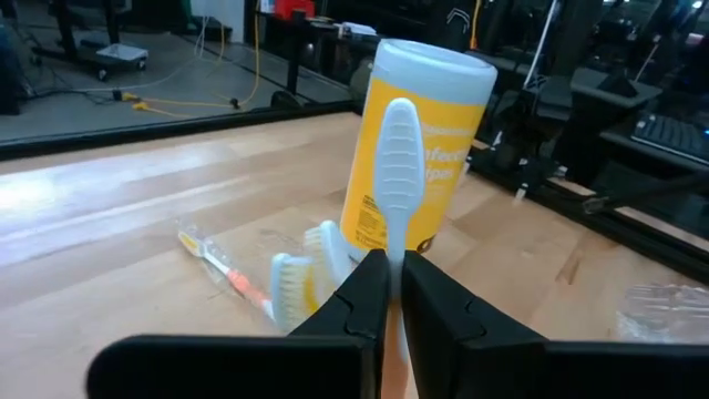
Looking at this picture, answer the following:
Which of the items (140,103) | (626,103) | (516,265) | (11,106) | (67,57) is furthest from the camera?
(67,57)

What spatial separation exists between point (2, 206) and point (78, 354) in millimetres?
210

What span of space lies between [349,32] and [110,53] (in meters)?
2.327

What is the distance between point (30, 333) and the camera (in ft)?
0.817

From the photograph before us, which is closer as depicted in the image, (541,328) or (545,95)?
(541,328)

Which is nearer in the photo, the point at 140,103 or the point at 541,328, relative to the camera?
the point at 541,328

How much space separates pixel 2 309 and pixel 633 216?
0.806 meters

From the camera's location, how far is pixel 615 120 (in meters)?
0.869

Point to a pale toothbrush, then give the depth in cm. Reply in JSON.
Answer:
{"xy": [397, 155], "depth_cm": 9.7}

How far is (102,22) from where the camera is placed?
349.7 cm

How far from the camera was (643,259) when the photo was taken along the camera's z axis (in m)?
0.514

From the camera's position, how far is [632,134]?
33.43 inches

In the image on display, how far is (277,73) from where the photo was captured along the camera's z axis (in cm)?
425.4

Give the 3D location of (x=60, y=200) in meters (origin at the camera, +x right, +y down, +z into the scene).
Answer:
(-0.311, -0.003, 0.370)

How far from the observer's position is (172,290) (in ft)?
0.994

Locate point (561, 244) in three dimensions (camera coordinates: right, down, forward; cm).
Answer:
(28.6, 5.8, 50.2)

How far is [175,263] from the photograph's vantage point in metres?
0.329

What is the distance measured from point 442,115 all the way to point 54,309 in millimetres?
332
